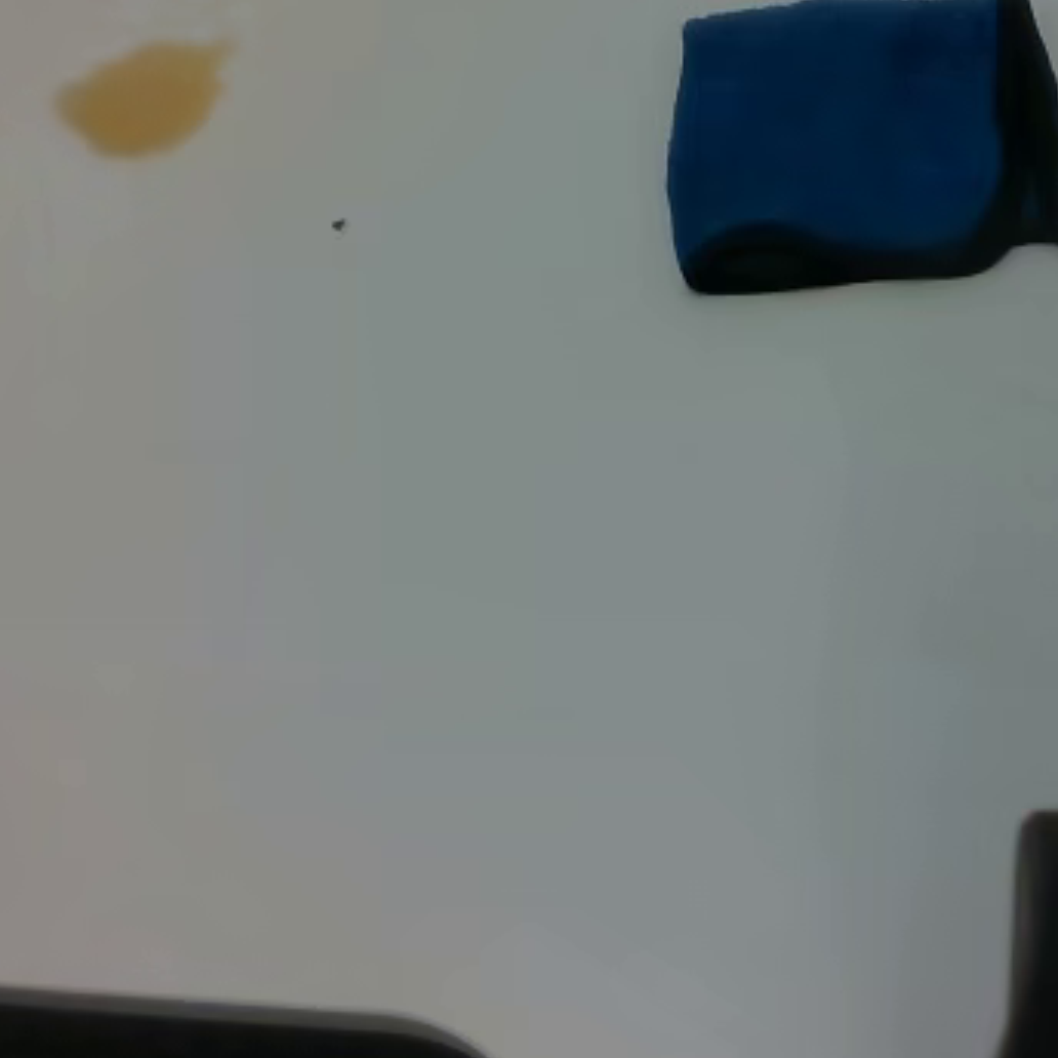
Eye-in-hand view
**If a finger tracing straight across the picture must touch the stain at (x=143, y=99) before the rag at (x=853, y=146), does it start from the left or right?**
left

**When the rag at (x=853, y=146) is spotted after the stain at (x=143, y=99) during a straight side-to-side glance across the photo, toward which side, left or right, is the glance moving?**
right

